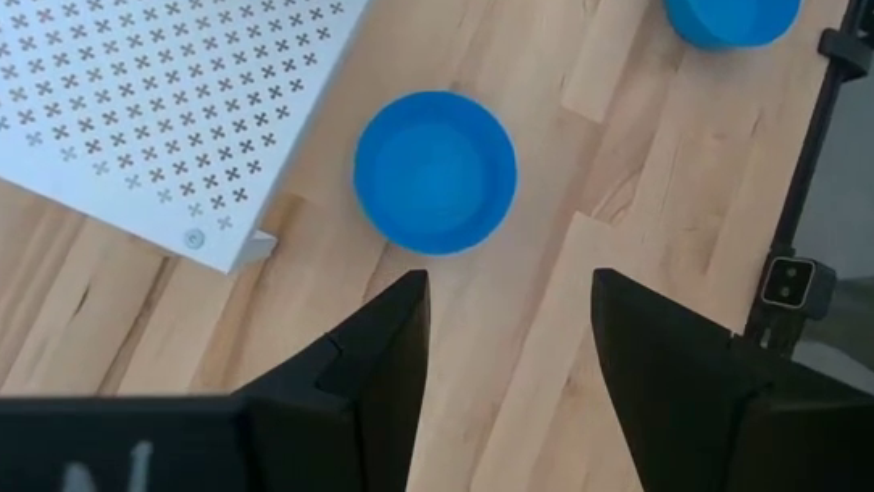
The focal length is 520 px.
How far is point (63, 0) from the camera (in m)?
0.26
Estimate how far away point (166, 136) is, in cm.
26.4
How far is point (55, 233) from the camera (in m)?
0.37
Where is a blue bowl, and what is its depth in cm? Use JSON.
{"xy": [436, 158], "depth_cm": 42.6}
